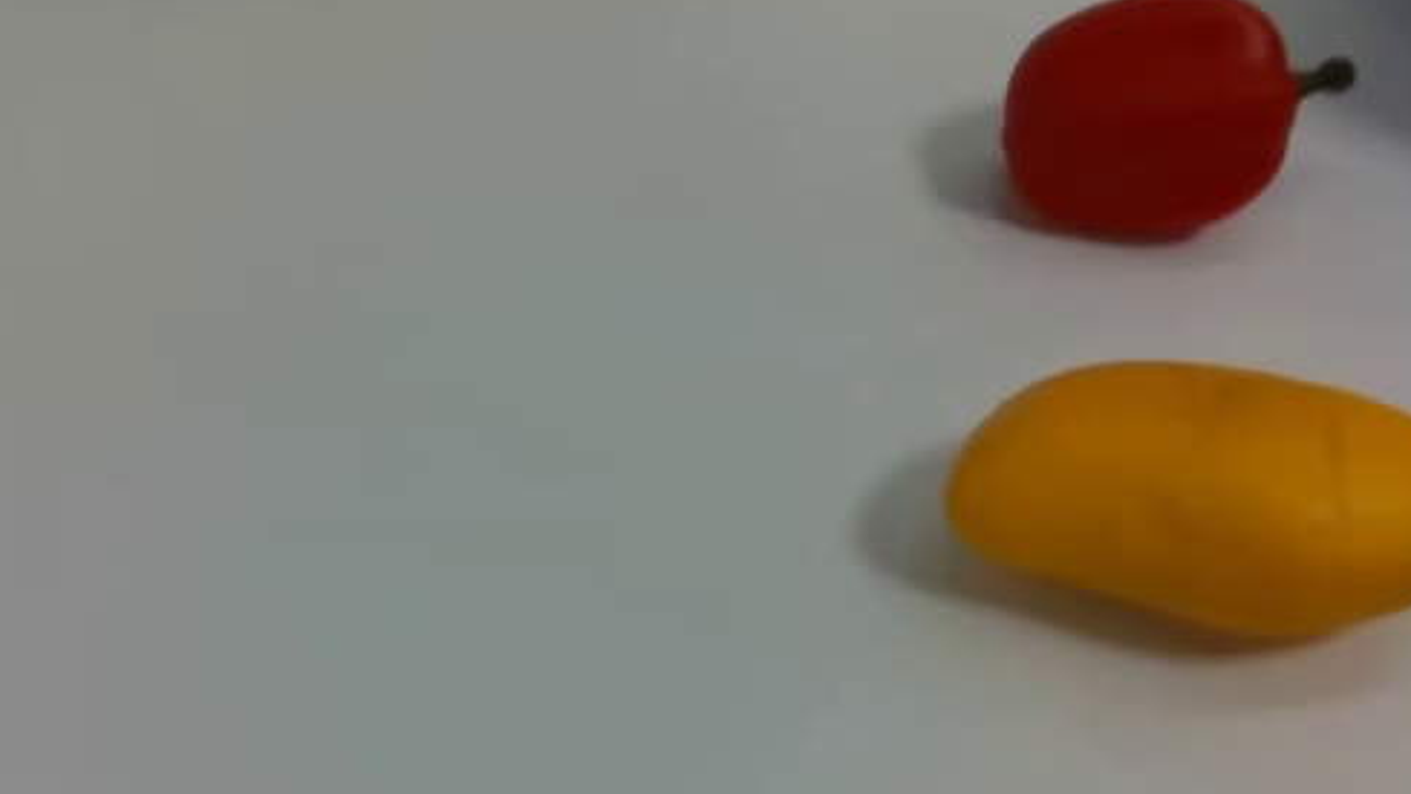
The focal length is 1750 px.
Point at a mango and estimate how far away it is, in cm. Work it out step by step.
Pixel: (1239, 500)
Edge pixels: (1187, 622), (1253, 370)
Size in pixels = √((1253 - 1187)² + (622 - 370)²) = 260 px
Real size ≈ 6.2 cm
Distance from the camera = focal length × real size / size in pixels = 1750 × 6.2 / 260 = 41.7 cm
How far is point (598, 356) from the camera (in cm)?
50.9
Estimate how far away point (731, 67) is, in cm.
59.6
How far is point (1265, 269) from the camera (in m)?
0.515
